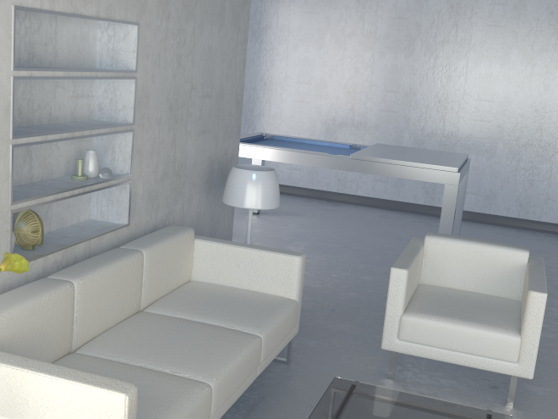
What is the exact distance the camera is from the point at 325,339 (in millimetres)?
4361

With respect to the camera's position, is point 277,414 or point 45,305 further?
point 277,414

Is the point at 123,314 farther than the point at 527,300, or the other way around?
the point at 527,300

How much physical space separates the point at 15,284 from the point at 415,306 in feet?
6.55

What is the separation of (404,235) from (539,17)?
268cm

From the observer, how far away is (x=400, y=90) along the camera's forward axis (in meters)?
8.25

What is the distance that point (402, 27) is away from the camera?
8138 mm

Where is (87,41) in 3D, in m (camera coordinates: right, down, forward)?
(-0.91, -0.79, 3.55)

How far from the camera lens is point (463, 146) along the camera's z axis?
8146mm

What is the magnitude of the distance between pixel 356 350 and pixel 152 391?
183 cm

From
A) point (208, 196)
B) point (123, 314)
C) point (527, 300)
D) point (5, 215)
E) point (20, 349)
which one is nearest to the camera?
point (20, 349)

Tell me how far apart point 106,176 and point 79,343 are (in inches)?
34.7

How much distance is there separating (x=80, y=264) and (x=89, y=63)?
41.0 inches

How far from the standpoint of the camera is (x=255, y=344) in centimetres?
324

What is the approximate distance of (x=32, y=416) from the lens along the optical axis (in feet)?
7.41

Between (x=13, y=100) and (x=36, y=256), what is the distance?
2.16 ft

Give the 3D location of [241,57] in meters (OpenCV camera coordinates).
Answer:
(-0.25, -0.99, 4.89)

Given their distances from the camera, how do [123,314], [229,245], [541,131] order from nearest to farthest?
[123,314], [229,245], [541,131]

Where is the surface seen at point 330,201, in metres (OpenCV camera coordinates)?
(0.60, -0.09, 8.67)

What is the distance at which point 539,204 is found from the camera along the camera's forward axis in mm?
7996

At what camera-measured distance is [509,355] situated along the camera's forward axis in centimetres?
364

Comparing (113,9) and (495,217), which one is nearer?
(113,9)

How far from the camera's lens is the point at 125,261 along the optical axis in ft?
10.7
